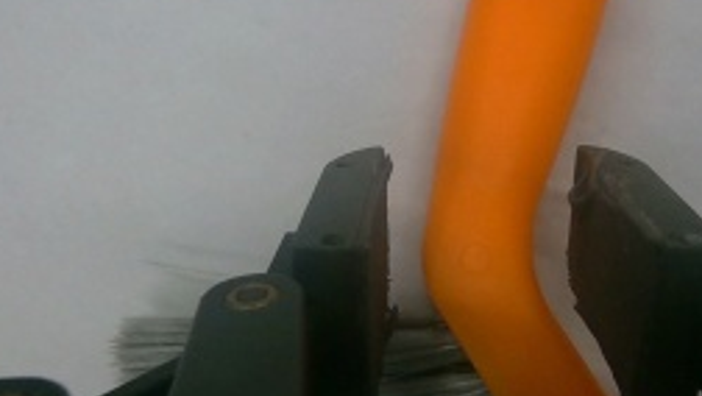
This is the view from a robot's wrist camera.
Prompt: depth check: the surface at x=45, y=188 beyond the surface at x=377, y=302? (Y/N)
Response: Y.

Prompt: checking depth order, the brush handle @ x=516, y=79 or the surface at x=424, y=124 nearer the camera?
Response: The brush handle @ x=516, y=79.

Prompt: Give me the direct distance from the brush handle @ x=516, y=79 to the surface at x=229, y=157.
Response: Roughly 63mm.

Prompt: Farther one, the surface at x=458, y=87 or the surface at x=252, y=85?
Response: The surface at x=252, y=85.

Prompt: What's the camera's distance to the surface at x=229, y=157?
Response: Roughly 128mm.

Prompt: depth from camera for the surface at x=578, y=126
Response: Roughly 115mm.

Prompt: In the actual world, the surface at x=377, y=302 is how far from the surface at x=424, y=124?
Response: Roughly 50mm.

